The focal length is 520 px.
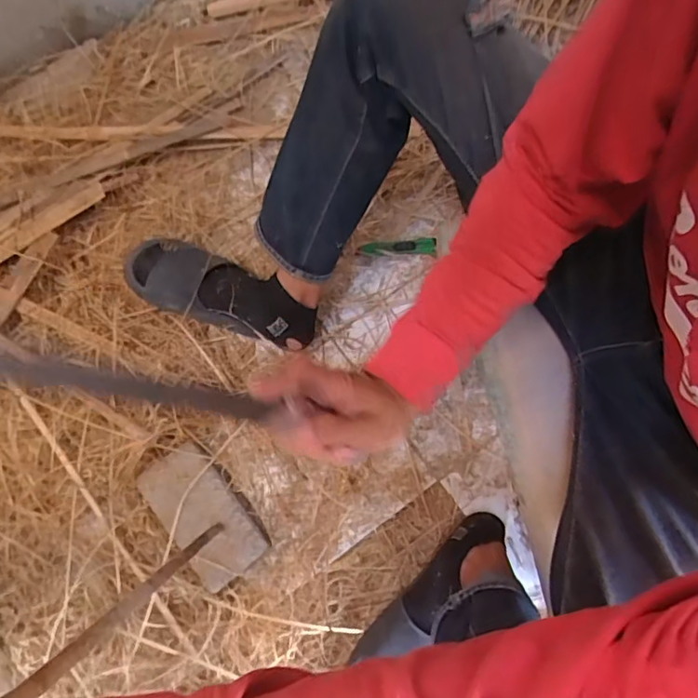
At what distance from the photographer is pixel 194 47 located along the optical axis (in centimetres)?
101.5

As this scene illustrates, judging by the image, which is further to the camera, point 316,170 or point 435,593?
point 435,593

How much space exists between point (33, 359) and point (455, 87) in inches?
29.63

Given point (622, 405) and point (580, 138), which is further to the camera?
point (622, 405)

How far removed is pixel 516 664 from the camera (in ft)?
0.885

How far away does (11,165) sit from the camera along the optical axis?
3.091 feet

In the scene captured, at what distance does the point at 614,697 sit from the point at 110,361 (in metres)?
0.811

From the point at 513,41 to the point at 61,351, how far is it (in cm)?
77.7

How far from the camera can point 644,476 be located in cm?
46.7

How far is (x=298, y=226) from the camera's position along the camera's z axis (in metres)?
0.699

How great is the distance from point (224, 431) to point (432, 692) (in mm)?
634

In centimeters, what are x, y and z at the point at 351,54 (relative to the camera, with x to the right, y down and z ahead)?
(0.2, -30.9, 54.9)

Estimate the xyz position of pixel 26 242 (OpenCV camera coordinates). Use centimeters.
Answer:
(-55.9, -18.5, 90.9)

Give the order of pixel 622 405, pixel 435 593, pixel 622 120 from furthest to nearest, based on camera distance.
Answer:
pixel 435 593 → pixel 622 405 → pixel 622 120

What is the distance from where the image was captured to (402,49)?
0.527 m

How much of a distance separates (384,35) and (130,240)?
0.598m

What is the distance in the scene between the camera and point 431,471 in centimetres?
84.3

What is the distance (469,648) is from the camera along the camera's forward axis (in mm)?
293

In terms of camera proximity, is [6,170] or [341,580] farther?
[6,170]

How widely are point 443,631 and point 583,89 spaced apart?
58.8 cm

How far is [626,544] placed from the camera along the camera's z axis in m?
0.430

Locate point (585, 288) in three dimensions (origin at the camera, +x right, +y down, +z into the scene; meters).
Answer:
(0.247, -0.064, 0.547)

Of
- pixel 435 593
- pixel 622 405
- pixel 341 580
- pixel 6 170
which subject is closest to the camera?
pixel 622 405
